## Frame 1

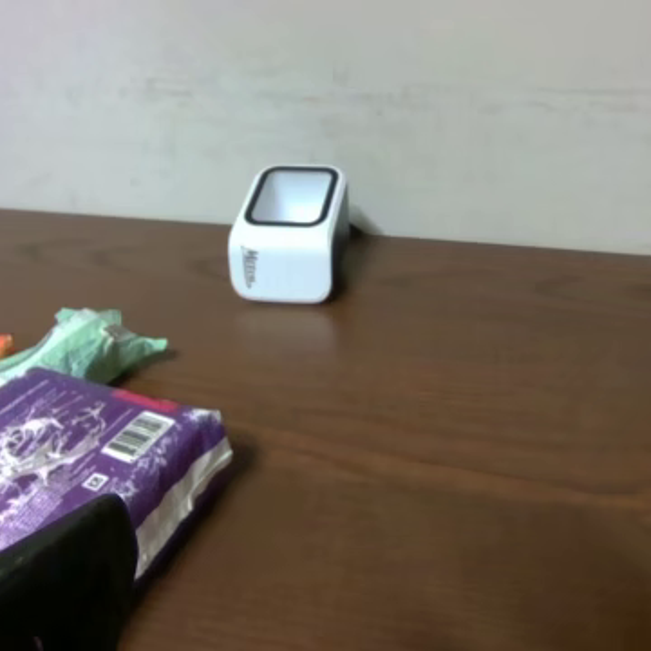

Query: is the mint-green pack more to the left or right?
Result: left
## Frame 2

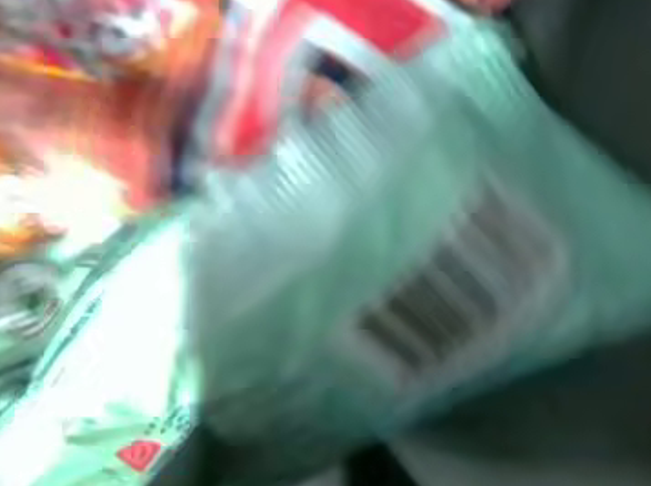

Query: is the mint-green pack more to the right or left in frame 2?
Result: right
